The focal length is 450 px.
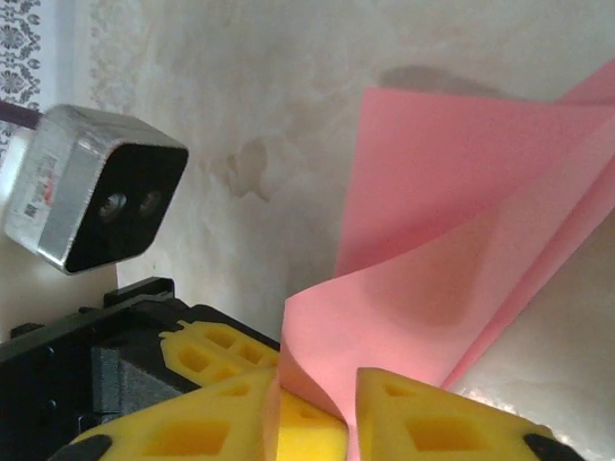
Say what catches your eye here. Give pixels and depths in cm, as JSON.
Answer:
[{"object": "paper", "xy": [485, 207], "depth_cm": 10.8}]

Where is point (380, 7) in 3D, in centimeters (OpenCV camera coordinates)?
(2.2, -6.9, 13.4)

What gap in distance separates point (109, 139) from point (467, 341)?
107mm

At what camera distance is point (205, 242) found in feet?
0.821

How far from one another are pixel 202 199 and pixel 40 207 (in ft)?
0.432

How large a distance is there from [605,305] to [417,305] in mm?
48

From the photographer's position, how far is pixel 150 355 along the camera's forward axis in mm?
130

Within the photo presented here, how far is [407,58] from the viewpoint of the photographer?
0.416 ft

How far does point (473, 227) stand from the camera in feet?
0.365

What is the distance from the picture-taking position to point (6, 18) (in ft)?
1.966

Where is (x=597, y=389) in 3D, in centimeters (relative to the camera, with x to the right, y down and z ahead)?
(5.9, 3.2, 8.9)

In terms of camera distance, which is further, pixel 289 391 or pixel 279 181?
pixel 279 181

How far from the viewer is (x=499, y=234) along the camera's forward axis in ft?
0.346

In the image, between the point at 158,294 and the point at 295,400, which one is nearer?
the point at 295,400

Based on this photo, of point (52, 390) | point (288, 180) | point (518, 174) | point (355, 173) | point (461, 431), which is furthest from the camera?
point (288, 180)

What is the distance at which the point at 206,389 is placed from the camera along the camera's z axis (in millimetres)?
81

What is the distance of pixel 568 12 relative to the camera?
0.091m

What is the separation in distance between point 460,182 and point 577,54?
3.8 centimetres
